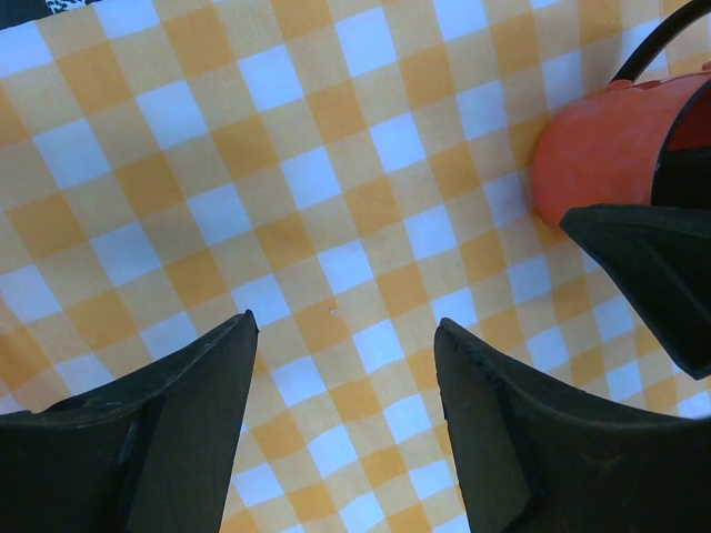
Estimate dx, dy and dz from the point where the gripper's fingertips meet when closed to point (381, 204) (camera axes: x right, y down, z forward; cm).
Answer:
(2.0, -5.4, 8.8)

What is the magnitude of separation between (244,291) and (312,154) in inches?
3.17

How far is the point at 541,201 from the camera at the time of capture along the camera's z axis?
0.244 metres

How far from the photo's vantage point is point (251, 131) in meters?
0.217

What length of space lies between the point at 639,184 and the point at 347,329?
0.511 feet

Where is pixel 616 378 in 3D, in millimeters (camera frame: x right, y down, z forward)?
(184, 75, 296)

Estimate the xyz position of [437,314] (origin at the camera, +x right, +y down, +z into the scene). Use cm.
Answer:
(5.3, 2.7, 25.8)

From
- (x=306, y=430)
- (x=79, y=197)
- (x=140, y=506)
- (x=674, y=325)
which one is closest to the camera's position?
(x=140, y=506)

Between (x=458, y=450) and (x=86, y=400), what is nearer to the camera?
(x=86, y=400)

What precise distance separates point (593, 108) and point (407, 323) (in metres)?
0.148

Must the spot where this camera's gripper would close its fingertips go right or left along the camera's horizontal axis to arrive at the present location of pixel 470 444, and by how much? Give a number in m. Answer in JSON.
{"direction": "right", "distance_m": 0.032}

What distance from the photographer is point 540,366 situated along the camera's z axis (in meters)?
0.280

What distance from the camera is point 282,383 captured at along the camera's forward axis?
0.249m

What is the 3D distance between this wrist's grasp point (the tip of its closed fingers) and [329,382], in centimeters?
11.6

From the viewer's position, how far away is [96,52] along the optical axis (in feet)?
0.645

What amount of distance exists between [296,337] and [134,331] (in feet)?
0.277

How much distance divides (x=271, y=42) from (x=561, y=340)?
24.4cm

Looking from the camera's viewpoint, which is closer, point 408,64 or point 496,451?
point 496,451

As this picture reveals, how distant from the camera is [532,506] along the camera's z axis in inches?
2.77

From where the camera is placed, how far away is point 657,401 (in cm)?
30.8

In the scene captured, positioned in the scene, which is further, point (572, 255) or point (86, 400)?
point (572, 255)

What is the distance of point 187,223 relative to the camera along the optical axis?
0.220 metres

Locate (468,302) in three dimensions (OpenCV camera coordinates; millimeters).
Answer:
(72, 20, 260)

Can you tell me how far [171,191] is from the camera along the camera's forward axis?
0.707 ft

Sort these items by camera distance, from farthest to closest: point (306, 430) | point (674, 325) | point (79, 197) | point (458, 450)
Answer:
point (306, 430) → point (79, 197) → point (674, 325) → point (458, 450)

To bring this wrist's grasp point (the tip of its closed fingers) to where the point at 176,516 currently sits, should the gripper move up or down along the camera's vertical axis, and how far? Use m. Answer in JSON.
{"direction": "down", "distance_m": 0.030}

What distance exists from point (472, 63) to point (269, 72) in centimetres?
10.6
